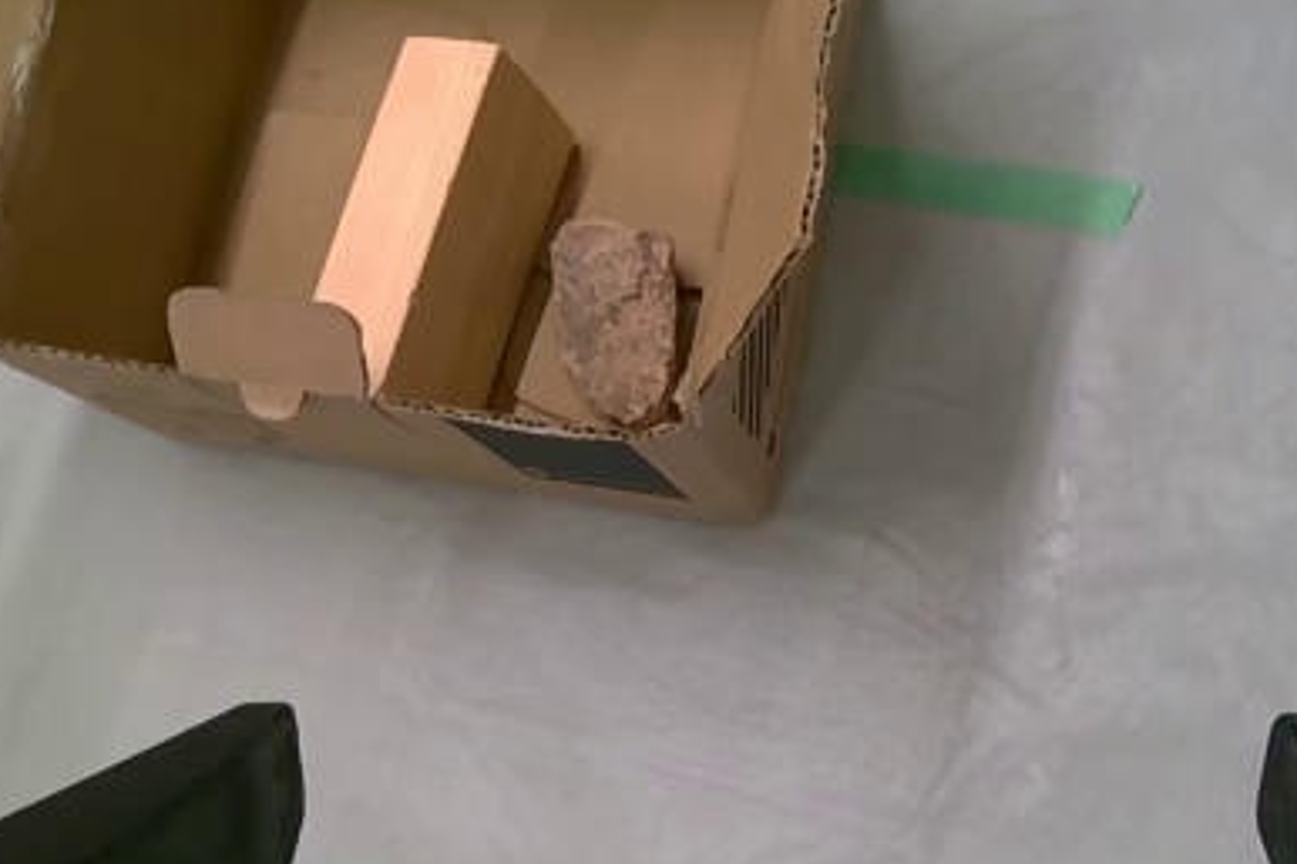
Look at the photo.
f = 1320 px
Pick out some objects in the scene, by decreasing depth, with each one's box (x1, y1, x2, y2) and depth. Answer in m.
green tape strip: [833, 145, 1142, 235]; 0.420 m
reddish brown rock: [551, 219, 679, 427]; 0.404 m
wooden block: [312, 37, 575, 407]; 0.386 m

